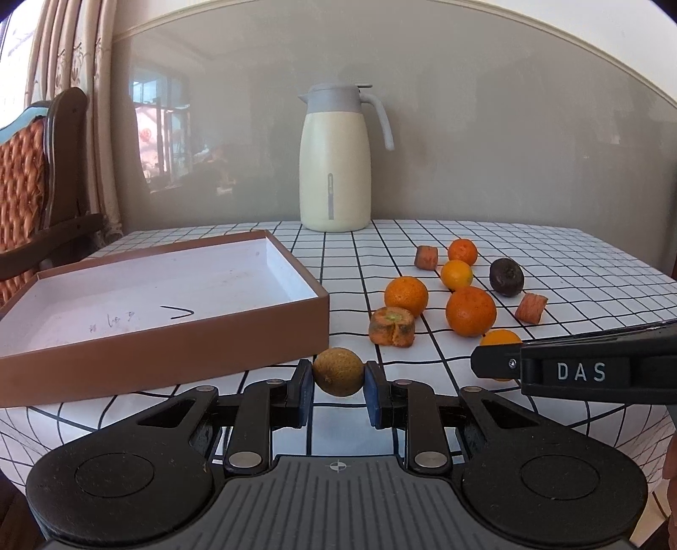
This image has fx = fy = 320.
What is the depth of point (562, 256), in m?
0.447
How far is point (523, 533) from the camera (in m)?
0.035
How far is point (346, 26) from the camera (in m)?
0.504
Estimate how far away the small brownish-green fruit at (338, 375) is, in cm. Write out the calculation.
Real size ≈ 2.3 cm
Edge pixels: (338, 347), (338, 396)
Apparent size = 396 − 347 = 49 px
Depth = focal length × real size ÷ apparent size = 320 × 2.3 ÷ 49 = 15.0 cm
